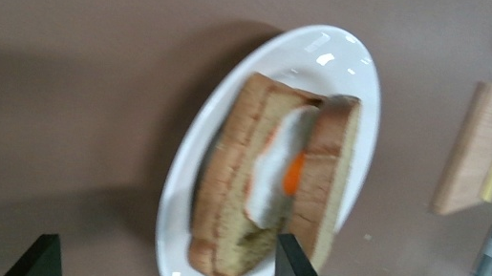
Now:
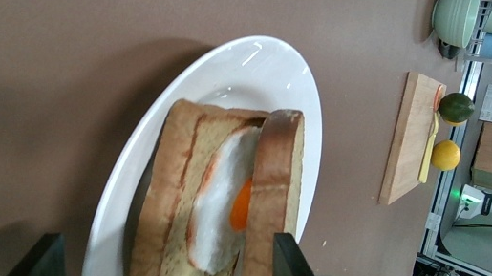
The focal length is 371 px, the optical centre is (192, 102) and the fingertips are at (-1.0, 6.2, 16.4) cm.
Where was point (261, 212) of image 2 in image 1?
[311, 176]
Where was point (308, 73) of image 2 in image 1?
[370, 64]
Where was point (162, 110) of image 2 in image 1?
[239, 79]
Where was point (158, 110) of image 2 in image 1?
[235, 80]
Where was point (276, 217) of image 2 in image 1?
[324, 182]
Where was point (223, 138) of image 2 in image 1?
[285, 111]
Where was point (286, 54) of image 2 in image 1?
[351, 46]
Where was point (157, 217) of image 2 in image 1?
[223, 166]
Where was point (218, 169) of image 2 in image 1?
[278, 136]
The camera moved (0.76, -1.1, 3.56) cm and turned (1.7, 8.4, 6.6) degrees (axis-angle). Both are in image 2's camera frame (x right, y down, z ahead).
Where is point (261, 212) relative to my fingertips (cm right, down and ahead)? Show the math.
Same point in image 1: (311, 176)
Lens distortion: small
Without the rotation = (311, 176) rotated by (-1.7, -8.4, -6.6) degrees = (262, 174)
Shift in y = 174 - 212 = -38 px
Pixels from centre = 174 - 102 = 72 px
Depth = (focal length * move down - pixels from centre * move ahead) / shift = (371 * (-1.1) - 72 * 3.56) / (-38) = (-408.1 - 256.32) / (-38) = -664.42 / (-38) = 17.5 cm
Right of the camera = (x - centre x) * depth / focal length = (261 - 192) * 17.5 / 371 = 3.3 cm
Down from the camera = (y - centre y) * depth / focal length = (212 - 102) * 17.5 / 371 = 5.2 cm
From the fingertips = (right, down, depth) - fingertips = (3.3, 5.2, 17.5) - (-1.0, 6.2, 16.4) = (4.3, -1.0, 1.1) cm
Between the fingers? maybe
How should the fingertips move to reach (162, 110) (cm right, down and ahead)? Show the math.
Same point in image 1: (239, 79)
Lens distortion: small
Without the rotation = (239, 79) rotated by (-1.7, -8.4, -6.6) degrees = (182, 88)
Shift in y = 88 - 110 = -22 px
Pixels from centre = 88 - 102 = -14 px
Depth = (focal length * move down - pixels from centre * move ahead) / shift = (371 * (-1.1) - (-14) * 3.56) / (-22) = (-408.1 - (-49.84)) / (-22) = -358.26 / (-22) = 16.3 cm
Right of the camera = (x - centre x) * depth / focal length = (162 - 192) * 16.3 / 371 = -1.3 cm
Down from the camera = (y - centre y) * depth / focal length = (110 - 102) * 16.3 / 371 = 0.4 cm
From the fingertips = (right, down, depth) - fingertips = (-1.3, 0.4, 16.3) - (-1.0, 6.2, 16.4) = (-0.3, -5.8, -0.1) cm
Between the fingers? no
